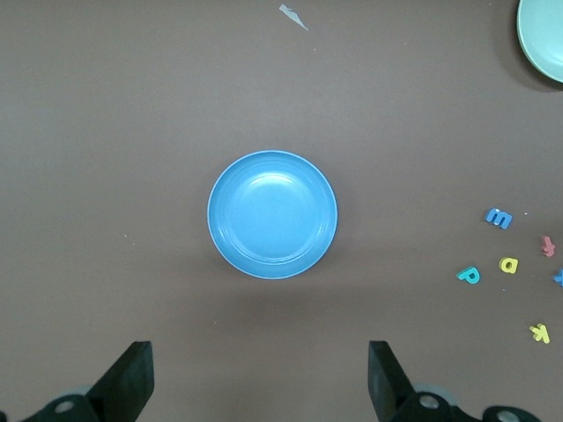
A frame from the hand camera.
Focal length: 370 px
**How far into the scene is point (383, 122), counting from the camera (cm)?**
Approximately 56.3 cm

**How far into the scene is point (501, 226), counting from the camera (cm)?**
Approximately 57.7 cm

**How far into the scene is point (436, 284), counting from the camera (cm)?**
Approximately 59.1 cm

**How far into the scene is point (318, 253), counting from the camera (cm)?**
Approximately 56.7 cm

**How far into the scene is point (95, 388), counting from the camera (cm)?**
Approximately 11.6 cm

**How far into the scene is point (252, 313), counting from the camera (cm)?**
Approximately 60.1 cm

